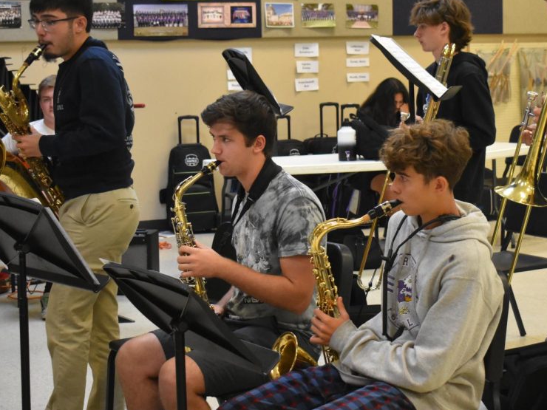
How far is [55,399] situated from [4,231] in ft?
2.71

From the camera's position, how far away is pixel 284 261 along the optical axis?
2923 mm

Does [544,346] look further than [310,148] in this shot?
No

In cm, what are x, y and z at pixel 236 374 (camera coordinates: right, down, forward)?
(-11, 51, 291)

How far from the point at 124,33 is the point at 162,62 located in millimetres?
418

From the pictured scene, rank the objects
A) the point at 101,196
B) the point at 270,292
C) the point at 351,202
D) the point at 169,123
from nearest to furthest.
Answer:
the point at 270,292 < the point at 101,196 < the point at 351,202 < the point at 169,123

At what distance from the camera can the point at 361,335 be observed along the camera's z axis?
8.70 ft

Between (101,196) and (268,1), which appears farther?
(268,1)

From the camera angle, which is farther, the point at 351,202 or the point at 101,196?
the point at 351,202

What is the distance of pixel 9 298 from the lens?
20.1 ft

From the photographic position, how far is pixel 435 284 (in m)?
2.51

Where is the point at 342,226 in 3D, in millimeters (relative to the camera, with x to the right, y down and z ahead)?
(201, 62, 2802)

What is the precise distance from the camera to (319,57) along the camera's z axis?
8980 mm

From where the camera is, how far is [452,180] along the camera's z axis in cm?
262

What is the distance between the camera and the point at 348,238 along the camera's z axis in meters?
6.37

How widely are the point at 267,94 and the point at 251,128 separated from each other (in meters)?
0.52

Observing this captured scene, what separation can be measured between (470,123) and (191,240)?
1.36 m

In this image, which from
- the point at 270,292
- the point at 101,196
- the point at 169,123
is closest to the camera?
the point at 270,292

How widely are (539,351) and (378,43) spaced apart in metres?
1.40

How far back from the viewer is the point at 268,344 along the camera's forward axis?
9.61 ft

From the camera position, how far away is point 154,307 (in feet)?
8.21

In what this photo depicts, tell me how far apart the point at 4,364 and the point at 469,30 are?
9.07 ft

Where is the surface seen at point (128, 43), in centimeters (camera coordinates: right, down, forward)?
(-126, -140, 837)
